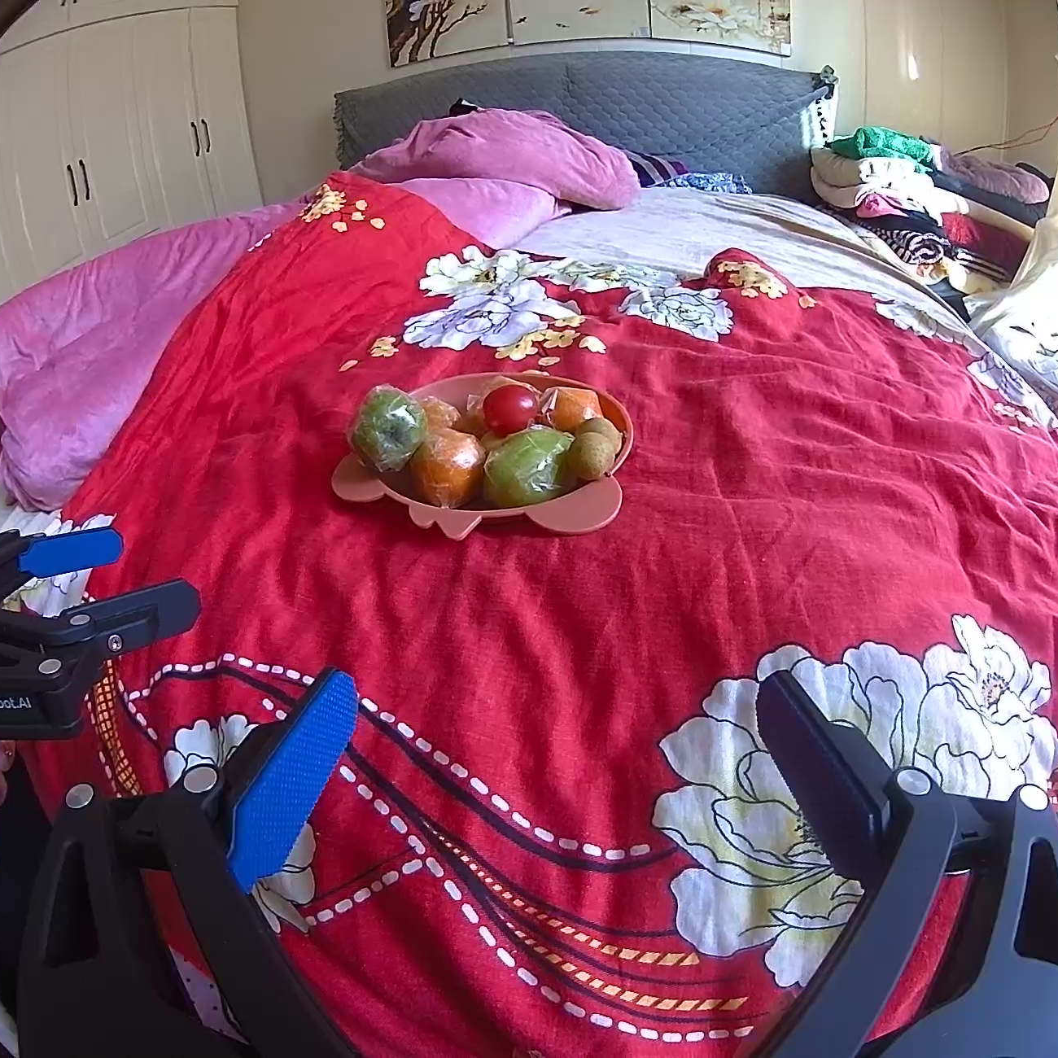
<question>How wide is the green fruit at (527,472), for grasping purposes?</question>
<answer>40 millimetres</answer>
<question>How much distance lies between the grey quilted headboard at (735,137) and the green fruit at (527,472), point to point?</question>
<answer>1997 millimetres</answer>
<question>Looking at this photo, what's the depth of the grey quilted headboard at (735,137)?</question>
<answer>1359 millimetres</answer>
